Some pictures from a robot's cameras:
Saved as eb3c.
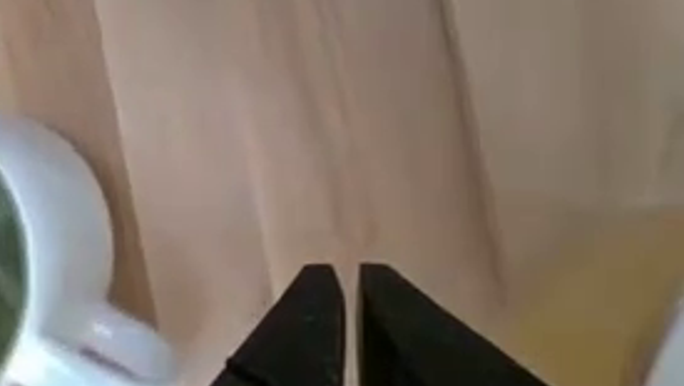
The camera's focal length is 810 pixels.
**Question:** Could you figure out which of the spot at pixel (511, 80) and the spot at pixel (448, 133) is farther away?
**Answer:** spot at pixel (448, 133)

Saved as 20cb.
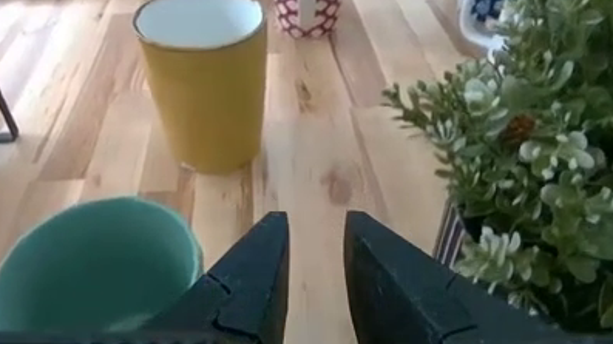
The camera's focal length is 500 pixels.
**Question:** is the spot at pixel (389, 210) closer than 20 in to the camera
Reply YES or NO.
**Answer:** YES

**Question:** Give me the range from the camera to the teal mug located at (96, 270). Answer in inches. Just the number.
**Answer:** 9.8

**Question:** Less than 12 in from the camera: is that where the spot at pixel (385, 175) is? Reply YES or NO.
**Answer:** NO

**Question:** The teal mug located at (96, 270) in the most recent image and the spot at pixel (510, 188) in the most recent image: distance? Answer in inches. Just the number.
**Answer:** 7.7

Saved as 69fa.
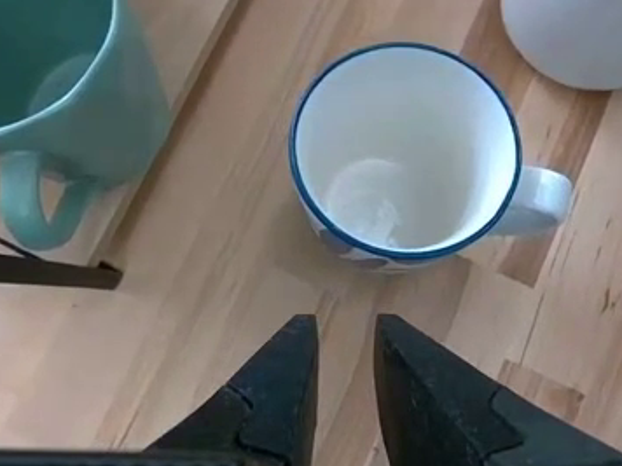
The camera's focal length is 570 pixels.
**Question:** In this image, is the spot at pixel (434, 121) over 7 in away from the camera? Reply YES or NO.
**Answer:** YES

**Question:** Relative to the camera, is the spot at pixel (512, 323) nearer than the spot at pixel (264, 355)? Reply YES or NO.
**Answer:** NO

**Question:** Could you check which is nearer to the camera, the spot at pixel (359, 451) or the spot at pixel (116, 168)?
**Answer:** spot at pixel (116, 168)

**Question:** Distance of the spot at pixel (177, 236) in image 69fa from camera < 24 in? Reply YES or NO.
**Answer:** YES

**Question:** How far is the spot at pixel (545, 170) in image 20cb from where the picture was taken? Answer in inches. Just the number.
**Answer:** 5.5

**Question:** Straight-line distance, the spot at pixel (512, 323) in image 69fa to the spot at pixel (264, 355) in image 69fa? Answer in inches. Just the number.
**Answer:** 9.6

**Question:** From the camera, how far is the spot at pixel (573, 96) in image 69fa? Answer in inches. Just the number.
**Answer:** 12.7

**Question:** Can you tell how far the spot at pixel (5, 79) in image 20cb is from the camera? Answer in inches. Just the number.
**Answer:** 19.2

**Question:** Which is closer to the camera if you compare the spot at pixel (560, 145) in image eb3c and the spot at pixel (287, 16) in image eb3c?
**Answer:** spot at pixel (560, 145) in image eb3c

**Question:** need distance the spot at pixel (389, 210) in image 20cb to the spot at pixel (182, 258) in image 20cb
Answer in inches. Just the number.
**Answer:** 7.0

